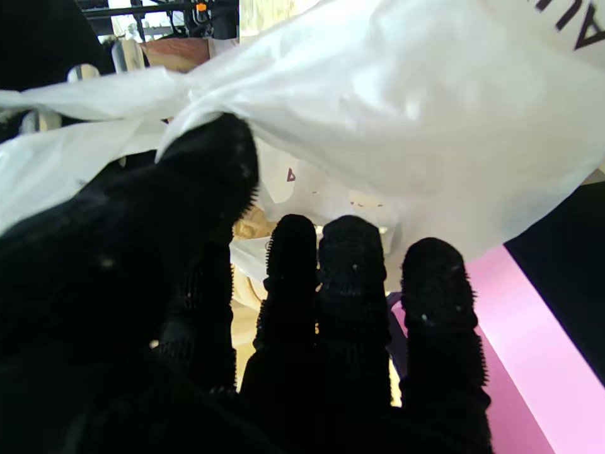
what is distance of pixel 193,63 to the camera
Answer in cm. -> 96.4 cm
Answer this for the image: pixel 534,424 closer to the camera than pixel 310,71? (Y/N) -> N
Work out whether pixel 585,339 or pixel 279,70 is the more distant one. -> Pixel 585,339
depth from camera for pixel 229,31
Answer in cm. -> 104.0 cm
How much distance separates the camera from pixel 561,220? Answer in cm. -> 15.5 cm
Kindly provide the distance between pixel 585,339 and pixel 561,220. Answer in cm. -> 5.3 cm
